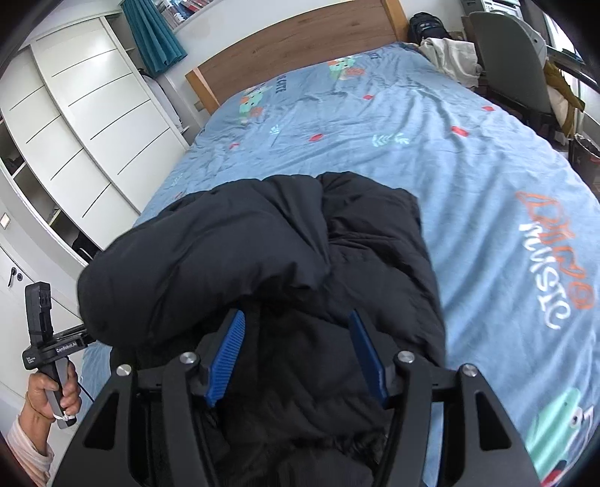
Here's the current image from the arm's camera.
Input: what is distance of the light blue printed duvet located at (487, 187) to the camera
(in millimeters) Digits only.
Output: 243
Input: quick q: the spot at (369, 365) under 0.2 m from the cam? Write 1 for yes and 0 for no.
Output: 1
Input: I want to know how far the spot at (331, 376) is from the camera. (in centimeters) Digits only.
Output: 13.8
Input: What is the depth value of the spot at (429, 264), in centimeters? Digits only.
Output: 18.4
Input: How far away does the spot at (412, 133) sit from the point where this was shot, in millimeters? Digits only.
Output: 397
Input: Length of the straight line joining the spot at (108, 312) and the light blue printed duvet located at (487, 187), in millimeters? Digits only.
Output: 449
